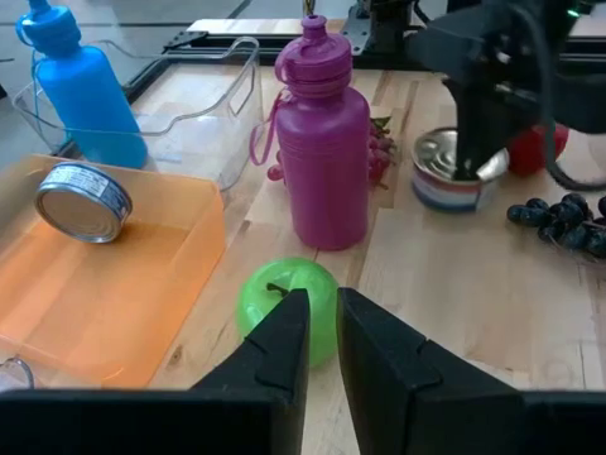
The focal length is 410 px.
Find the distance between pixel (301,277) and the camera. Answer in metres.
About 0.287 metres from the camera.
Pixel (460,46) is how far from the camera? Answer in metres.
Approximately 0.289 metres.
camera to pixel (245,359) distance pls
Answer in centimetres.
6.6 centimetres from the camera.
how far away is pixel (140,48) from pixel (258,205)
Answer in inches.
About 120.7 inches apart.
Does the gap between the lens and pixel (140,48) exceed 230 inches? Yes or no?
no
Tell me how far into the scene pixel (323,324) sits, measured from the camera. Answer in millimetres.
Roughly 269 millimetres from the viewpoint.
